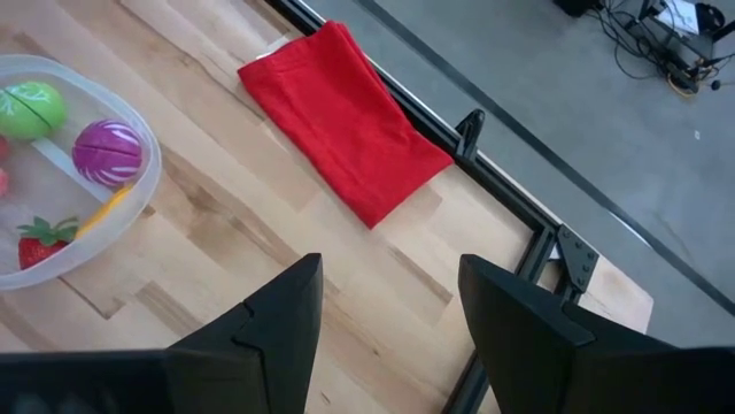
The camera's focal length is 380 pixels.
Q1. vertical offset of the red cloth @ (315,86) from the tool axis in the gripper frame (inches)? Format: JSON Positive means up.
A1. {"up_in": 1.3}

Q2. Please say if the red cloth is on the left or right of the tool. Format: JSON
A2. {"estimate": "left"}

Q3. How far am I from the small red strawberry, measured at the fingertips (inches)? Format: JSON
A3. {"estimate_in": 11.9}

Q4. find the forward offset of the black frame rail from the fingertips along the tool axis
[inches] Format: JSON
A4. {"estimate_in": 13.9}

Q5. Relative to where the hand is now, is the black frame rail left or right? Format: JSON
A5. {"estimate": "right"}

